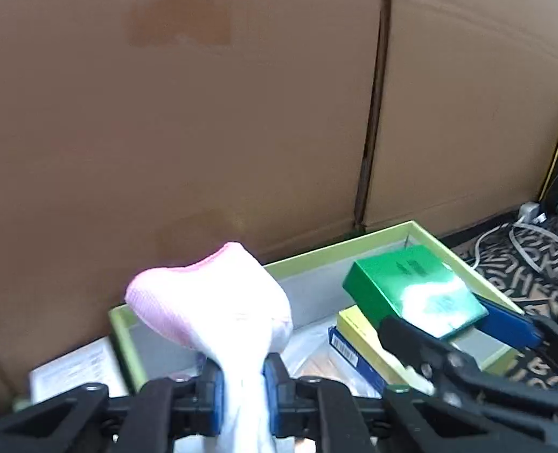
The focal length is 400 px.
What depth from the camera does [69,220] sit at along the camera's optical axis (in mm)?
199

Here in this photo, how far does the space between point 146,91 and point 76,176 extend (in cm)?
5.9

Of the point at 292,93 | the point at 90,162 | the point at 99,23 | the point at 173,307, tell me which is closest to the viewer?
the point at 173,307

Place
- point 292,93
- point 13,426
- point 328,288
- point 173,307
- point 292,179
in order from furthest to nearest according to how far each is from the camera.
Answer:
point 328,288, point 292,179, point 292,93, point 173,307, point 13,426

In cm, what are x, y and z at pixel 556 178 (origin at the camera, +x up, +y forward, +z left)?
(11.0, 65.1, -55.9)

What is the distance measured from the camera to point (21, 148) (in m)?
0.166

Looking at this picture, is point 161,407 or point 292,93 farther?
point 292,93

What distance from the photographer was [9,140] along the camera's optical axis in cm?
16.0

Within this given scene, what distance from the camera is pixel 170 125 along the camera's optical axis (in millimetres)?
212

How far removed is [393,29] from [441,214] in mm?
250

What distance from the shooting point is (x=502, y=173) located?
1.692ft

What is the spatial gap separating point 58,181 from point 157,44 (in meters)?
0.089

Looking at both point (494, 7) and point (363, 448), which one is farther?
point (494, 7)

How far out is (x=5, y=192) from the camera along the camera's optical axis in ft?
0.555

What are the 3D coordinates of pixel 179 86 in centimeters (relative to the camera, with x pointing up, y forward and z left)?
(7.8, 20.5, 5.3)

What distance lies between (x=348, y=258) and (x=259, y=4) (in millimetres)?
213

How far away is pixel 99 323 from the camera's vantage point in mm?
242

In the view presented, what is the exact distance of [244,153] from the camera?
25.3 centimetres

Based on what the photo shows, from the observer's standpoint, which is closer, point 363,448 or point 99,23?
point 363,448

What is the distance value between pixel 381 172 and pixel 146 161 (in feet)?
0.703

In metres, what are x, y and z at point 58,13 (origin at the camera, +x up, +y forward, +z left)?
(0.105, 0.147, 0.100)

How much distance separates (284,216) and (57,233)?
6.45 inches

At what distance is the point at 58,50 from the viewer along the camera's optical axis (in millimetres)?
156
